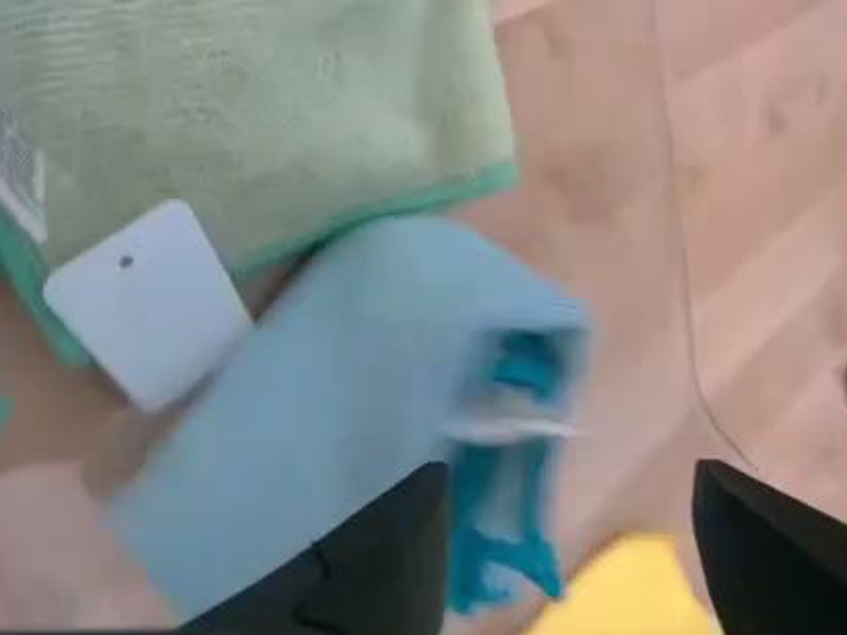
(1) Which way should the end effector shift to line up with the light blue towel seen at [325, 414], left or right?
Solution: left
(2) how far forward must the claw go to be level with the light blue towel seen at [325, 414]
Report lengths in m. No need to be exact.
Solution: 0.05
